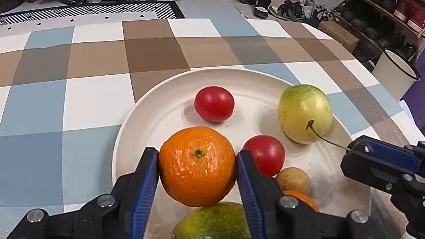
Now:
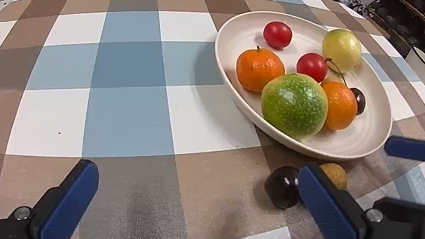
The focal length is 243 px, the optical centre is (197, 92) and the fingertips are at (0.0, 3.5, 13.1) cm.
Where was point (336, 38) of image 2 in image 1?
[297, 103]
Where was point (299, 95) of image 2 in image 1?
out of view
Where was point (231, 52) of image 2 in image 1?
[150, 139]
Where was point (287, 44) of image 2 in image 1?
[228, 116]
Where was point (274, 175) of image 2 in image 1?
out of view
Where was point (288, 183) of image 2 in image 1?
out of view
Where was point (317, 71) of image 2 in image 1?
[268, 162]
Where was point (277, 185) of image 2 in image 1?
out of view
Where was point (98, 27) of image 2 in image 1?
out of view
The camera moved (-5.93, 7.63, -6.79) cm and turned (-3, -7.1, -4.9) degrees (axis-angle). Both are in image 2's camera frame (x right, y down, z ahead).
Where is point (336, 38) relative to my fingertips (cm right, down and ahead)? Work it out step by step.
Match in image 1: (297, 103)
Lens distortion: too large to triangulate
Depth ≈ 26.6 cm
Right of the camera ≈ 17.7 cm
Down from the camera ≈ -6.8 cm
Offset = (right, down, depth) − fingertips = (17.7, -6.8, 26.6) − (0.0, 3.5, 13.1) = (17.7, -10.3, 13.5) cm
Would the fingertips close on that exact spot? no
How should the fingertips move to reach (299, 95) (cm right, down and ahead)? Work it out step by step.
Match in image 1: out of view, so can't triangulate
Depth ≈ 17.4 cm
Right of the camera ≈ 7.8 cm
Down from the camera ≈ 0.2 cm
Offset = (right, down, depth) − fingertips = (7.8, 0.2, 17.4) − (0.0, 3.5, 13.1) = (7.8, -3.3, 4.3) cm
Would the fingertips close on that exact spot? no
